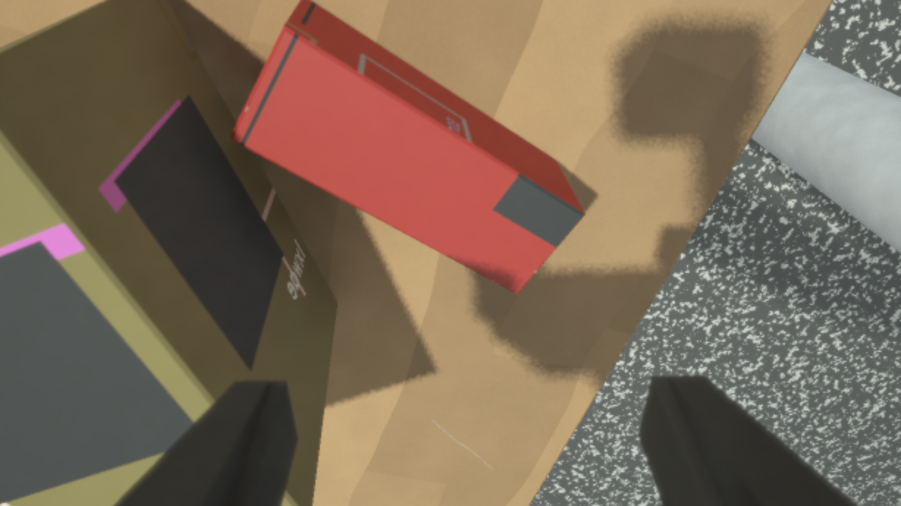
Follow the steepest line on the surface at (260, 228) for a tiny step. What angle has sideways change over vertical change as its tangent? 0°.
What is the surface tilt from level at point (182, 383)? 1°.
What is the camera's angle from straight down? 31°.
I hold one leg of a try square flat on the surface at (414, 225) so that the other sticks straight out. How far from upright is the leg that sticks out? 0°.
